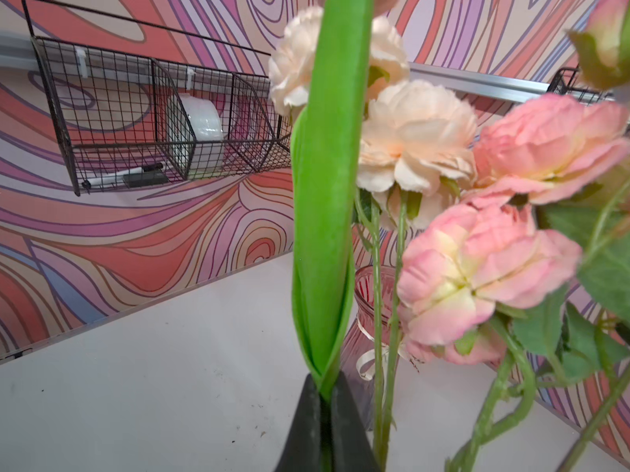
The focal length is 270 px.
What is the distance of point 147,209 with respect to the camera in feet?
1.633

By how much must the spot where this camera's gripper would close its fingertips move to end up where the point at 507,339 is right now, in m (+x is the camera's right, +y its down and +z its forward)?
(0.077, -0.011, 0.010)

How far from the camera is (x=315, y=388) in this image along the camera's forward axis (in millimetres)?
83

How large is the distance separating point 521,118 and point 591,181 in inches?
1.45

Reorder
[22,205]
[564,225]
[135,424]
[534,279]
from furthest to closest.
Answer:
[22,205] → [135,424] → [564,225] → [534,279]

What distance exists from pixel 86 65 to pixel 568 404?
91.0 cm

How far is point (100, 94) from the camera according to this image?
0.373 metres

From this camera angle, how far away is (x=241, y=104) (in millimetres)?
502

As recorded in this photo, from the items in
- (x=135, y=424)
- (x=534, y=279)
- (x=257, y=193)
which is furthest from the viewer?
(x=257, y=193)

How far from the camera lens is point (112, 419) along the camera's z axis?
0.350m

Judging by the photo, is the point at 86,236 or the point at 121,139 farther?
the point at 86,236

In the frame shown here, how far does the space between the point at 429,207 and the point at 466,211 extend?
0.99 inches

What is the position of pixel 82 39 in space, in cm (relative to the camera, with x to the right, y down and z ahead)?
(-29.8, -23.7, 34.6)

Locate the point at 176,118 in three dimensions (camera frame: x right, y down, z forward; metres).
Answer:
(-0.184, -0.148, 0.357)

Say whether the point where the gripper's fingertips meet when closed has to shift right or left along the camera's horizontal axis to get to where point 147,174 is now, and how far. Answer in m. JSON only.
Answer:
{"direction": "left", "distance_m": 0.219}

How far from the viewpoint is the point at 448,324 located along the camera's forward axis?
0.313 ft

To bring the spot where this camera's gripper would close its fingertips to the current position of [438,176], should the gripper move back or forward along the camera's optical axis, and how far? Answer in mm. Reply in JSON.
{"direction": "forward", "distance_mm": 26}

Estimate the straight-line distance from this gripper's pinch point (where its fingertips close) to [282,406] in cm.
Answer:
35.9

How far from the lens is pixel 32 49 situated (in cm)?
30.9

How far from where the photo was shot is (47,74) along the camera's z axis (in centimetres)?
28.6

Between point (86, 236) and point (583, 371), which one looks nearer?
point (583, 371)

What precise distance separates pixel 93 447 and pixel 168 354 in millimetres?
129

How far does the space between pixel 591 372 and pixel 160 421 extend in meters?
0.443

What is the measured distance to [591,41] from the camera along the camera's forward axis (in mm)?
101

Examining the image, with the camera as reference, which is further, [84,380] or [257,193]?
[257,193]

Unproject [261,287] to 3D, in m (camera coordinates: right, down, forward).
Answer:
(-0.121, 0.109, 0.601)

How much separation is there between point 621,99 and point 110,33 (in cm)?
51.4
